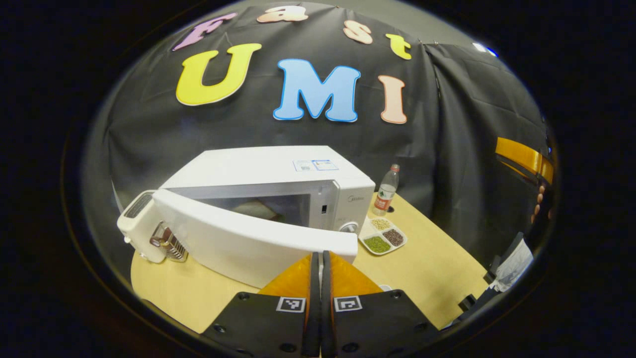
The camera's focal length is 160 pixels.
Q1. Relative to the camera, is the spot at pixel (x=211, y=192) farther off than the spot at pixel (x=364, y=209)?
(1) No (2) Yes
A1. 1

Q2. Tell me how far it is between the spot at pixel (x=364, y=209) and the spot at pixel (x=351, y=208).
(1) 56 millimetres (2) 33 millimetres (3) 93 millimetres
A2. 2

Q3. what is distance between the spot at pixel (x=334, y=190) and the spot at pixel (x=211, y=192)
(1) 224 millimetres (2) 137 millimetres
A3. 1

Q4. Given 200 millimetres, is the spot at pixel (x=301, y=251) nearer the camera than that?
(1) No (2) Yes
A4. 2

